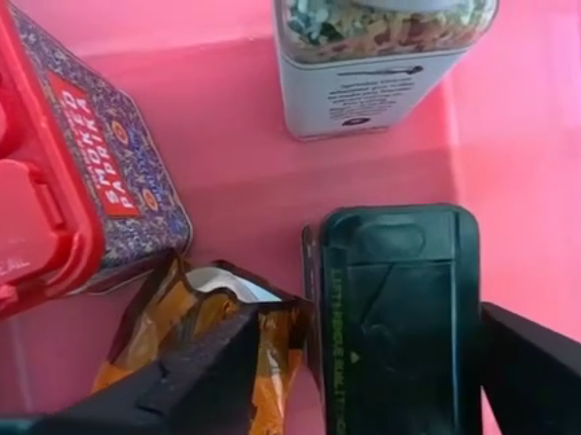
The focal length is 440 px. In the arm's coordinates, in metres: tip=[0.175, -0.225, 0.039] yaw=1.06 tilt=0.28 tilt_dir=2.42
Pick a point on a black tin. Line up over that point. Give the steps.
Black tin: at (400, 333)
Spot straight below the gripper: (366, 320)
Gap right in the image ≈ 0.002 m
Gap up in the image ≈ 0.005 m, ignoring height (the point only appears below the landing spot because of the viewpoint)
Image right, in the arm's axes = (cos(yaw), sin(yaw)) = (cos(1.06), sin(1.06)) = (0.489, 0.872)
Image up, in the arm's axes = (-sin(yaw), cos(yaw)) = (-0.872, 0.489)
Move = gap right × image right + gap up × image up = 0.002 × (0.489, 0.872) + 0.005 × (-0.872, 0.489) = (-0.003, 0.004) m
Target = tip + move = (0.175, -0.225) + (-0.003, 0.004) = (0.172, -0.221) m
Length of the move = √((-0.003)² + 0.004²) = 0.005 m
Lined up before moving (within 0.02 m)? 0.005 < 0.02, so yes
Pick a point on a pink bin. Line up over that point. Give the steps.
Pink bin: at (537, 159)
Spot straight below the gripper: (366, 320)
Gap right in the image ≈ 0.074 m
Gap up in the image ≈ 0.047 m
Image right, in the arm's axes = (cos(yaw), sin(yaw)) = (cos(1.06), sin(1.06)) = (0.489, 0.872)
Image up, in the arm's axes = (-sin(yaw), cos(yaw)) = (-0.872, 0.489)
Move = gap right × image right + gap up × image up = 0.074 × (0.489, 0.872) + 0.047 × (-0.872, 0.489) = (-0.005, 0.088) m
Target = tip + move = (0.175, -0.225) + (-0.005, 0.088) = (0.170, -0.137) m
Length of the move = √((-0.005)² + 0.088²) = 0.088 m
Lined up before moving (within 0.02 m)? 0.088 ≥ 0.02, so no
